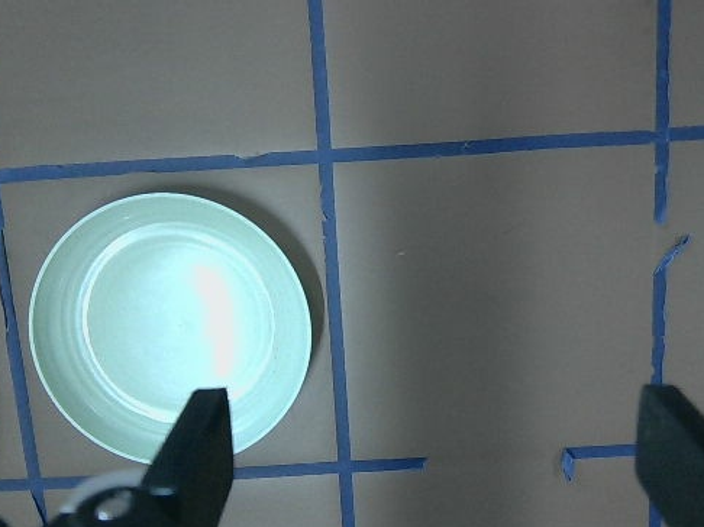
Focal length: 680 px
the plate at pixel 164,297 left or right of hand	left
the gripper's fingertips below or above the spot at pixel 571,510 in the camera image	above
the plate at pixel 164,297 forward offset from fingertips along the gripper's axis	32.1 cm
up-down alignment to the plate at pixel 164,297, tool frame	down: 7.1 cm
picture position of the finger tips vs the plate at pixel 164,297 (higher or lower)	lower
